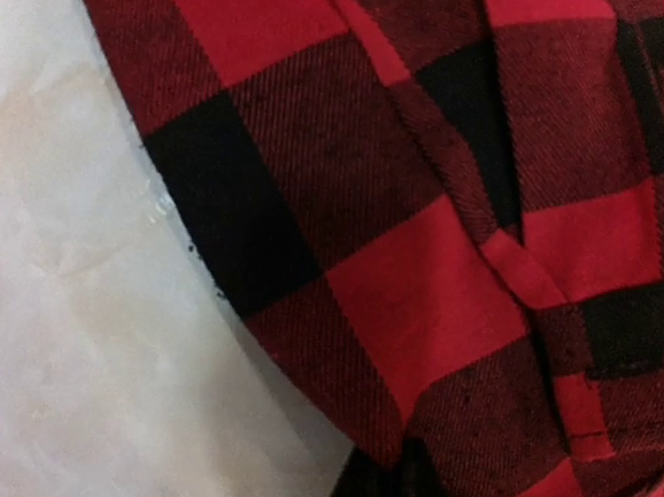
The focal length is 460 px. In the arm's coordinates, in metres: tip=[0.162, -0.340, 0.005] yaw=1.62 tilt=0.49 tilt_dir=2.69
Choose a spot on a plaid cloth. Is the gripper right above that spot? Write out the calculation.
Plaid cloth: at (486, 157)
Spot straight below the gripper: (390, 456)
Gap right in the image ≈ 0.018 m
Gap up in the image ≈ 0.066 m
Image right, in the arm's axes = (cos(yaw), sin(yaw)) = (cos(1.62), sin(1.62)) = (-0.049, 0.999)
Image up, in the arm's axes = (-sin(yaw), cos(yaw)) = (-0.999, -0.049)
Move = gap right × image right + gap up × image up = 0.018 × (-0.049, 0.999) + 0.066 × (-0.999, -0.049) = (-0.067, 0.015) m
New position = tip + move = (0.162, -0.340) + (-0.067, 0.015) = (0.095, -0.325) m
Distance to move = √((-0.067)² + 0.015²) = 0.069 m
Lined up (within 0.02 m)? 0.069 ≥ 0.02, so no
